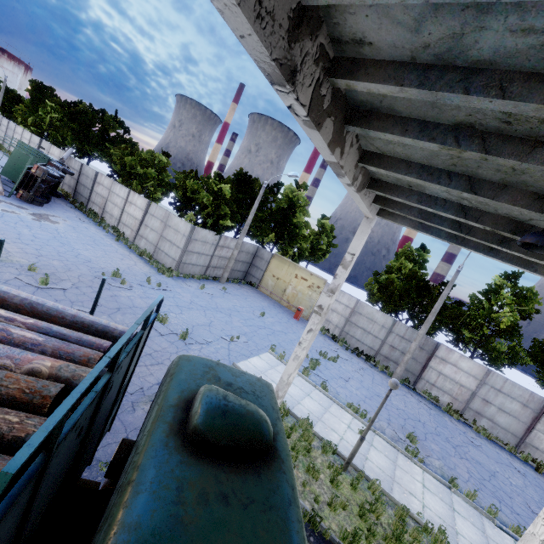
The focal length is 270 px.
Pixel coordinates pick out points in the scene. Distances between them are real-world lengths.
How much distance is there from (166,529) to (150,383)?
7402mm

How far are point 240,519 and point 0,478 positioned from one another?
1.81m

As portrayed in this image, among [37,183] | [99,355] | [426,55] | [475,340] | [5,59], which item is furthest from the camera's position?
[5,59]

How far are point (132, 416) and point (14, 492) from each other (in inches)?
256

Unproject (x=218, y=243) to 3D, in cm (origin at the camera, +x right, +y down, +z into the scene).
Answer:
(-423, -227, 2167)

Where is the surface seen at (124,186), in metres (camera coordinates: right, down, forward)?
(-12.53, -7.26, 23.11)

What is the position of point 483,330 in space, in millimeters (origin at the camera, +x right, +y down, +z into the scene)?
(15446, 4258, 19891)

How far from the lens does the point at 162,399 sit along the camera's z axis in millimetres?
3301

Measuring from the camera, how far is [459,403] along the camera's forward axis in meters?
17.8

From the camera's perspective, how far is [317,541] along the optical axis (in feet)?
20.6

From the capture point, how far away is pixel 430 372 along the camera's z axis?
61.5 feet

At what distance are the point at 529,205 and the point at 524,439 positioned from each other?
1958 centimetres

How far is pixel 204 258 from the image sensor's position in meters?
21.2

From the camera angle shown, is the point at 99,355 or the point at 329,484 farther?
the point at 329,484

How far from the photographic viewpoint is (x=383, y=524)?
7520 mm

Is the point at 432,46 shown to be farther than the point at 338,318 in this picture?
No

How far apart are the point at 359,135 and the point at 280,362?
11.4 metres

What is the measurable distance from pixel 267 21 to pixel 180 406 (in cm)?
414

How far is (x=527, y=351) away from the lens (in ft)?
62.0

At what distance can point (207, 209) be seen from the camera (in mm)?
20875

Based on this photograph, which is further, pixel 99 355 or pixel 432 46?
pixel 99 355

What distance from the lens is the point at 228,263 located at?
22.3 m

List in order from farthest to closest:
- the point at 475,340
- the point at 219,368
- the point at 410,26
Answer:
1. the point at 475,340
2. the point at 219,368
3. the point at 410,26
